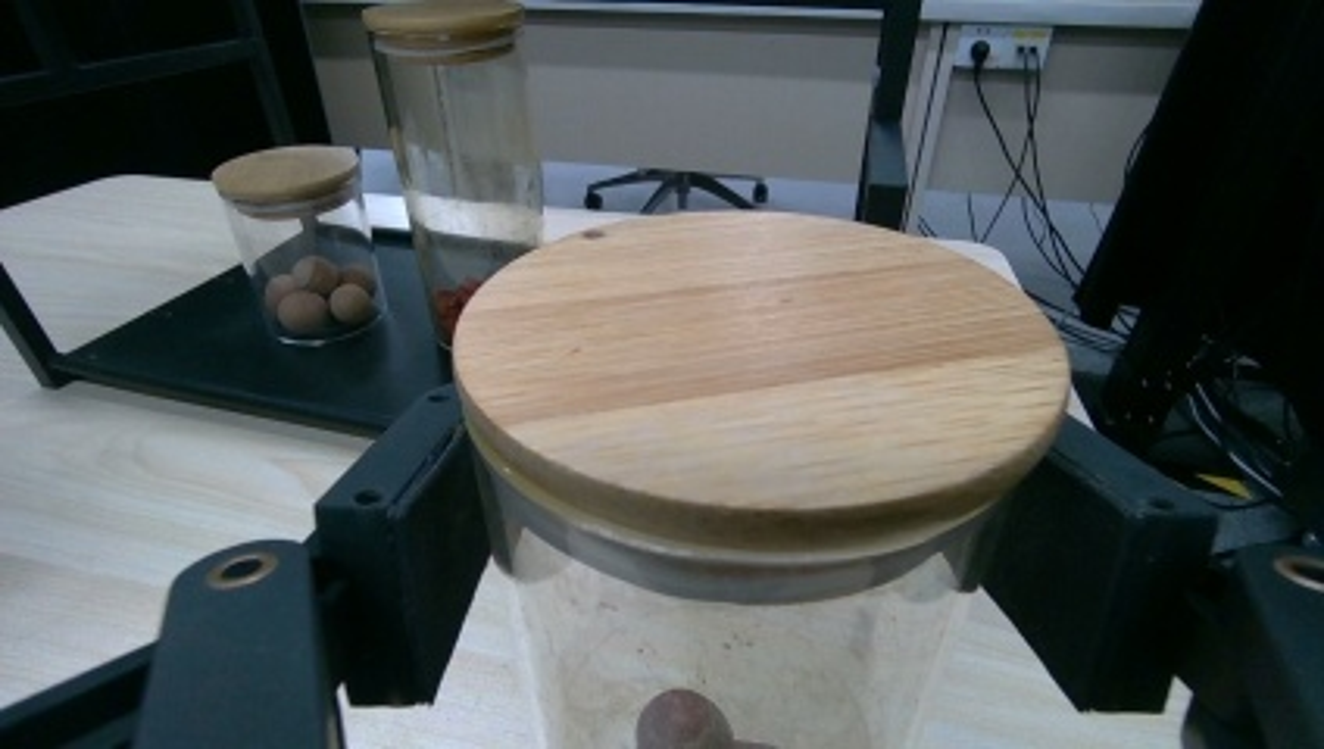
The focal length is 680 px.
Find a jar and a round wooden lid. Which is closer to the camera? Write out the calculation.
Jar: pixel (448, 60), depth ≈ 27.4 cm
Round wooden lid: pixel (760, 382), depth ≈ 6.3 cm
Depths: 6.3 < 27.4
Closer to the camera: round wooden lid
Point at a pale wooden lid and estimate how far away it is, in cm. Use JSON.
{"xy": [295, 173], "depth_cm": 33.0}
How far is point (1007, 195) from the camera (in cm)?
154.5
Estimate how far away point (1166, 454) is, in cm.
133.8
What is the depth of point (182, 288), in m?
0.440
